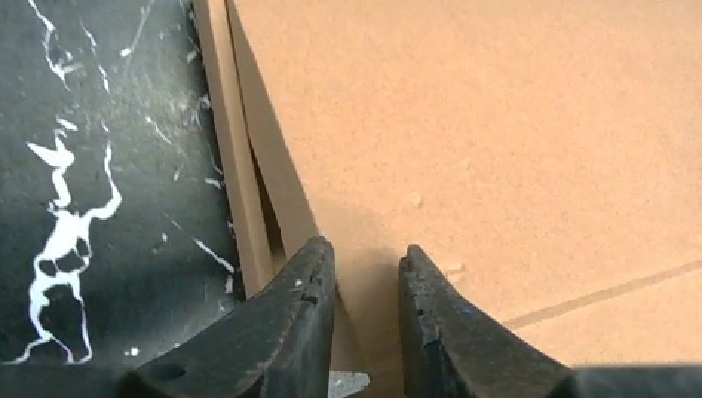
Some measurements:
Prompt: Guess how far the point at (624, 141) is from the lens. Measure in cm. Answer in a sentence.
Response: The camera sees the point at (624, 141) at a depth of 19.1 cm.

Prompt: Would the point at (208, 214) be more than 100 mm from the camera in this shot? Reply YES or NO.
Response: YES

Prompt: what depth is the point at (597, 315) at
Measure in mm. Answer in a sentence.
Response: In camera coordinates, the point at (597, 315) has a depth of 157 mm.

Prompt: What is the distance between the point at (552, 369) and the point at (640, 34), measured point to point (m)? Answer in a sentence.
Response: The Euclidean distance from the point at (552, 369) to the point at (640, 34) measures 0.182 m.

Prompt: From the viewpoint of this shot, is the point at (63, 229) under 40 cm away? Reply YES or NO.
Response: YES

